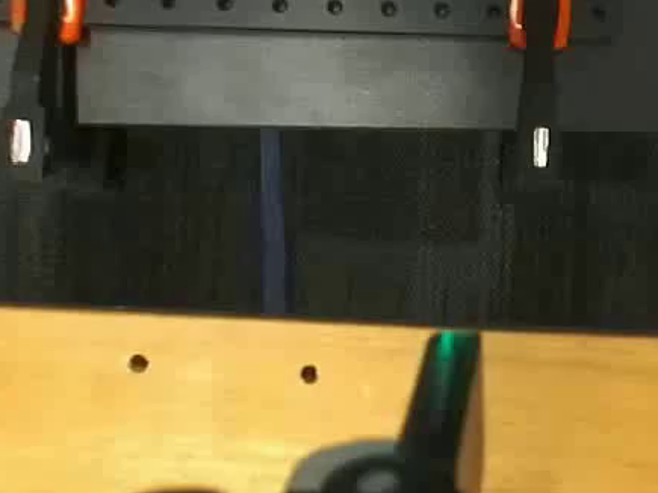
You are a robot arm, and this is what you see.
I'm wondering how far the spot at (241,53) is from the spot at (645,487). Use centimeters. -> Somewhere around 30 centimetres.
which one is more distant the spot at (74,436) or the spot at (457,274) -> The spot at (457,274) is farther.
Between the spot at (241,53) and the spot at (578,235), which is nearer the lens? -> Pretty sure it's the spot at (241,53).
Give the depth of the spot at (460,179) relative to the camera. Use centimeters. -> I'd estimate 138 centimetres.
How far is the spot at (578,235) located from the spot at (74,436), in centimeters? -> Somewhere around 91 centimetres.
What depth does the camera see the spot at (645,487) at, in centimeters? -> About 54 centimetres.
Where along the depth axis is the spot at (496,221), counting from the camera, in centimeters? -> The depth is 138 centimetres.
